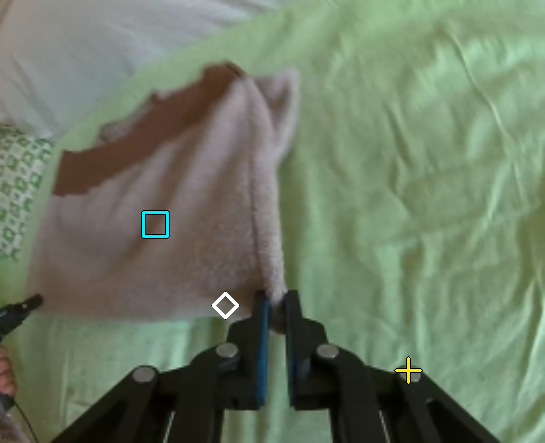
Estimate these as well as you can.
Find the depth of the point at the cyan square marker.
20.7 centimetres
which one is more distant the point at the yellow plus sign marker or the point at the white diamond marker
the point at the white diamond marker
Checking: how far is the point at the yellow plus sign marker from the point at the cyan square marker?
20.3 centimetres
